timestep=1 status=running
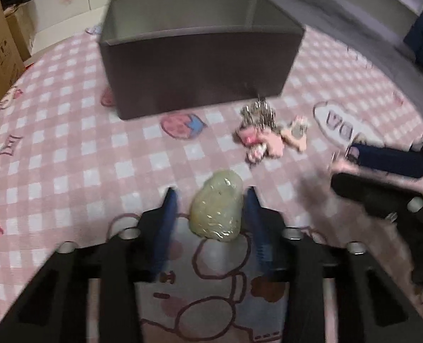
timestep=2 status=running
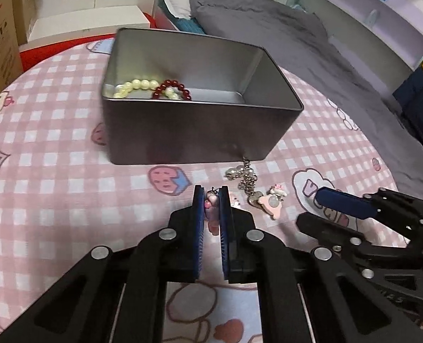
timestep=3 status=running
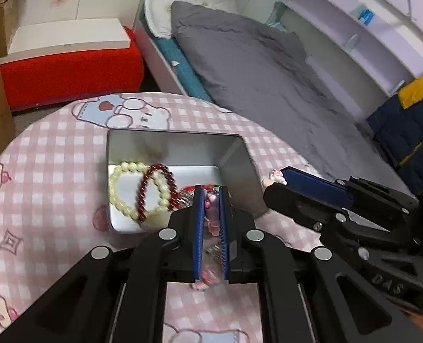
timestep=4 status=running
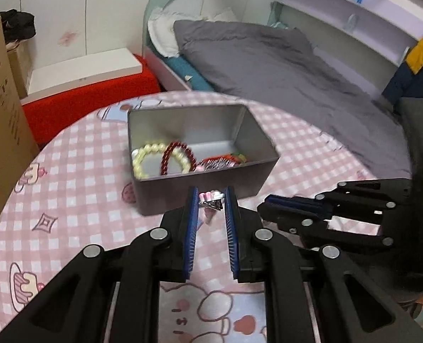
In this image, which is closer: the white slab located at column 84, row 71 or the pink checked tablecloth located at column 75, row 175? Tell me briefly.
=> The pink checked tablecloth, by the look of it.
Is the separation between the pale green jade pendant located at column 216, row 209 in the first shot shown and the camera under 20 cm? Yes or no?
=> Yes.
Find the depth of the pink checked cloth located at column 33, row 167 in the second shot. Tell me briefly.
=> 12.9 cm.
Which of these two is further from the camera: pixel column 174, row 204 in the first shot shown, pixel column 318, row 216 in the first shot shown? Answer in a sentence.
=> Pixel column 318, row 216 in the first shot shown, it's more distant.
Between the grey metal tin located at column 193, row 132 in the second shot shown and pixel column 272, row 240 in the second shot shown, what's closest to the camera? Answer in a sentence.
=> The closer one is pixel column 272, row 240 in the second shot shown.
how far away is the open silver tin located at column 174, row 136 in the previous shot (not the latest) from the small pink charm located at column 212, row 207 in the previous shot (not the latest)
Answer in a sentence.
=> The distance is about 10.8 cm.
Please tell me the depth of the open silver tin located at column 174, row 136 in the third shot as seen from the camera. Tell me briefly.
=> Maybe 20.9 cm.
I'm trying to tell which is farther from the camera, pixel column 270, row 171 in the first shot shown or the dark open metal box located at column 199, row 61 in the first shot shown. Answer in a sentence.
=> It would be pixel column 270, row 171 in the first shot shown.
